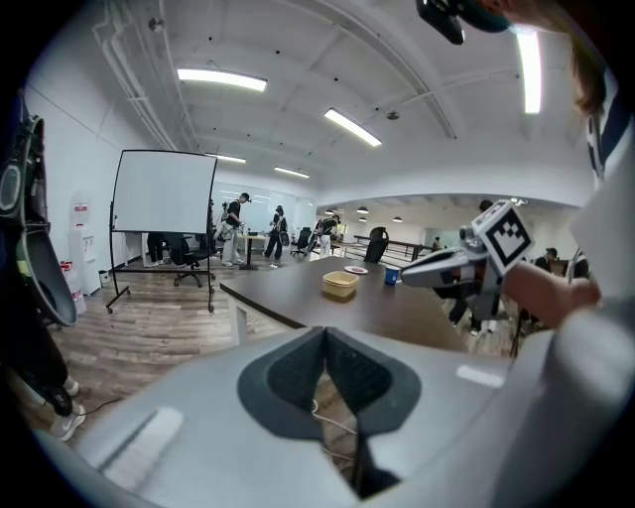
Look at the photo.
Measured from the camera, the spot at pixel column 445, row 179 is 2.51 m away.
The photo places the spot at pixel column 350, row 309 at a depth of 0.46 m.
The distance from the camera to the spot at pixel column 366, row 146 is 3.77 m.
Checking the spot at pixel column 227, row 184 against the spot at pixel column 196, row 282, the one with less depth is the spot at pixel column 196, row 282.
From the viewpoint of this photo, the spot at pixel column 373, row 178 is 4.19 m away.
From the lens, the spot at pixel column 269, row 178 is about 5.41 m away.
The real-world distance between the spot at pixel column 269, row 178 and the spot at pixel column 227, row 184 is approximately 1.61 m.
